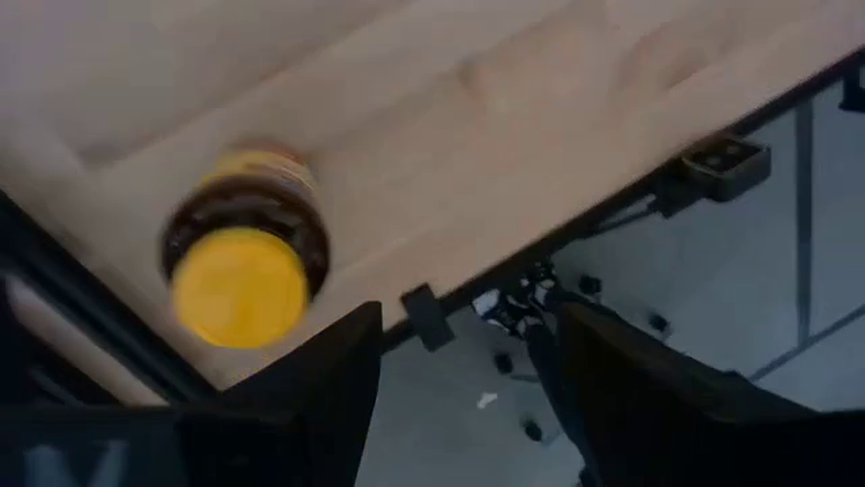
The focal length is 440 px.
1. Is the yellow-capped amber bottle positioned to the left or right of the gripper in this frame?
left
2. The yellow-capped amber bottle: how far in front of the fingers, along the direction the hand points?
5.2 centimeters
